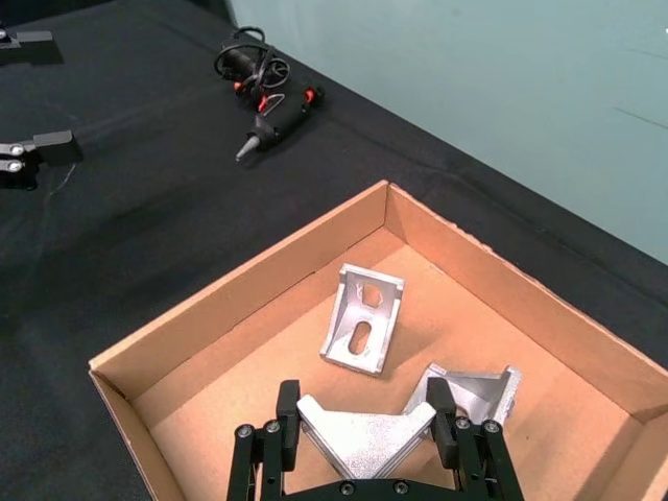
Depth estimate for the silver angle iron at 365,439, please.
about 0.140 meters

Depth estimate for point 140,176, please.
about 0.340 meters

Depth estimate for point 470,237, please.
about 0.245 meters

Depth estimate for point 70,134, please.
about 0.223 meters

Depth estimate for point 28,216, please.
about 0.311 meters

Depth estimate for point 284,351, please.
about 0.239 meters

